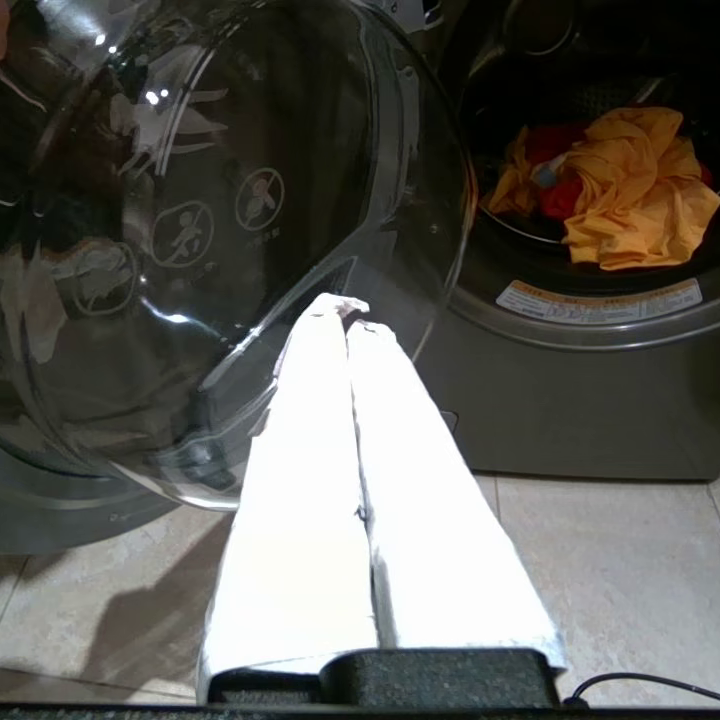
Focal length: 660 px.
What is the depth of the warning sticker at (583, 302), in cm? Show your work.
Physical span ≈ 24.5 cm
Edge pixels: (496, 303), (701, 301)
Apparent span = sqrt((701 - 496)^2 + (303 - 301)^2) = 205 px
Depth = focal length * physical span / apparent span = 660 * 24.5 / 205 = 78.9 cm
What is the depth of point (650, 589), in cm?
89.6
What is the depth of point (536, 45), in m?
1.101
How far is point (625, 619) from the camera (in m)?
0.864
